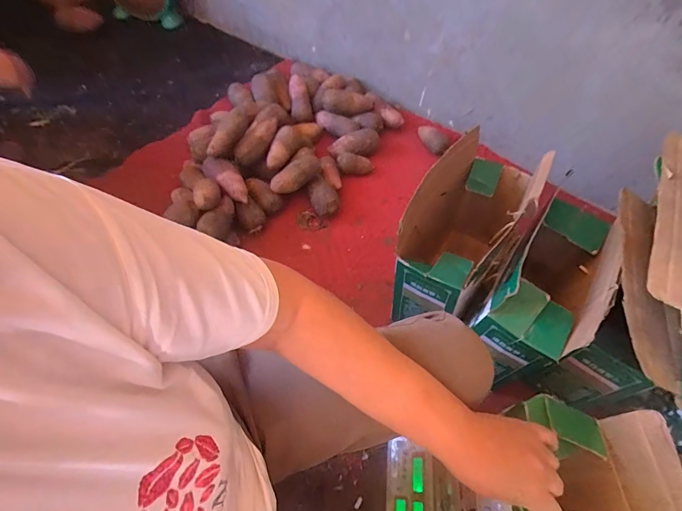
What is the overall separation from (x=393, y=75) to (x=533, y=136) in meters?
0.47

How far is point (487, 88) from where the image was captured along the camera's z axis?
1079 mm

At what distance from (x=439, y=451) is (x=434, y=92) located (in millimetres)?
1093

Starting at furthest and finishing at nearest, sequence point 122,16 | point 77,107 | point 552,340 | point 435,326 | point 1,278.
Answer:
1. point 122,16
2. point 77,107
3. point 552,340
4. point 435,326
5. point 1,278

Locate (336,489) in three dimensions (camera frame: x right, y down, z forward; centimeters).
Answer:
(-0.8, 45.0, 71.4)

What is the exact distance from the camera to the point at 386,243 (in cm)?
100.4

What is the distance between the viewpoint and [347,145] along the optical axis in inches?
44.29

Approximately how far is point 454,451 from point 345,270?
0.65 m

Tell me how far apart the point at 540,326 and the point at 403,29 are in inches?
35.25

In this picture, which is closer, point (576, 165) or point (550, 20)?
point (550, 20)

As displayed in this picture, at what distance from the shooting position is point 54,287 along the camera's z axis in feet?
0.52

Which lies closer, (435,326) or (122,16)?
(435,326)

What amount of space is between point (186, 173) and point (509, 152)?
96.0cm

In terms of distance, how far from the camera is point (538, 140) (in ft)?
3.60

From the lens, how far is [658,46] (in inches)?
31.97

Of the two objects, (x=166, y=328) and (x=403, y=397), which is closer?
(x=166, y=328)

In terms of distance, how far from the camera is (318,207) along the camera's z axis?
1.00 metres

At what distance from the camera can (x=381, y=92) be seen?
1243 mm

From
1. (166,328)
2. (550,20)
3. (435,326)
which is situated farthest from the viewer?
(550,20)

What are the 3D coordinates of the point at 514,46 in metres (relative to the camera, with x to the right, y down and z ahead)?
(0.449, -0.541, 0.964)

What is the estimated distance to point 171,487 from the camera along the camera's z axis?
0.24m

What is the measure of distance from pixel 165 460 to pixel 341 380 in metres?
0.16

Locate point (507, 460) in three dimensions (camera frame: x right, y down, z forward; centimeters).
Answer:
(15.1, 18.6, 33.7)
